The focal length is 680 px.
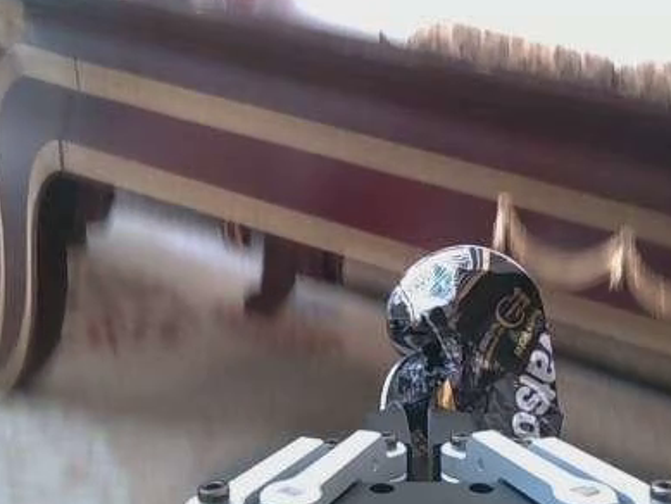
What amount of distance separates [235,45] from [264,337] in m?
0.774

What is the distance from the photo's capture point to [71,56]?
777mm

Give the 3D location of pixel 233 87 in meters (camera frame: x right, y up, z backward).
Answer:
(-0.103, 0.169, -0.704)

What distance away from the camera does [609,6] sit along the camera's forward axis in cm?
247.9

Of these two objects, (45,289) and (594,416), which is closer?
(45,289)

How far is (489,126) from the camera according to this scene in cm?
61.2

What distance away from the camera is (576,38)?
252.2 cm

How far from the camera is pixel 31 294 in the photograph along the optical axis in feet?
2.720

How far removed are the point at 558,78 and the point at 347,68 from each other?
0.642ft

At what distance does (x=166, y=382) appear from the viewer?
1.029 metres

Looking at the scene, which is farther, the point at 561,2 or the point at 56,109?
the point at 561,2

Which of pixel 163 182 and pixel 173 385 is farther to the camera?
pixel 173 385

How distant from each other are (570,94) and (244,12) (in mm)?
318

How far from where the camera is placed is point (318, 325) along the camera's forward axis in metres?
1.549

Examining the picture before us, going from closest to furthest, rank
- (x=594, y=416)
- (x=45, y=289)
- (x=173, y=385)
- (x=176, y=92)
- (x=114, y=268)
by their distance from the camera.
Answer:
(x=176, y=92) < (x=45, y=289) < (x=173, y=385) < (x=594, y=416) < (x=114, y=268)

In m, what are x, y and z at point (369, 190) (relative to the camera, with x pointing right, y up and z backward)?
(0.035, 0.060, -0.663)

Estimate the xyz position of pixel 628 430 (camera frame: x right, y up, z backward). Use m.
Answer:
(0.598, -0.365, -1.327)

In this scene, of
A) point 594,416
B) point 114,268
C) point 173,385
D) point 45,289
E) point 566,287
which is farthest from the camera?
point 114,268

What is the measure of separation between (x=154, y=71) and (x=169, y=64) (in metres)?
0.021

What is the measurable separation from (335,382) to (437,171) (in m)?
0.654

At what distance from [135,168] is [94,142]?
0.061 metres

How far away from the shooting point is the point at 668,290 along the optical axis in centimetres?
57.2

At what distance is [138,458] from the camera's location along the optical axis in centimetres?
79.2
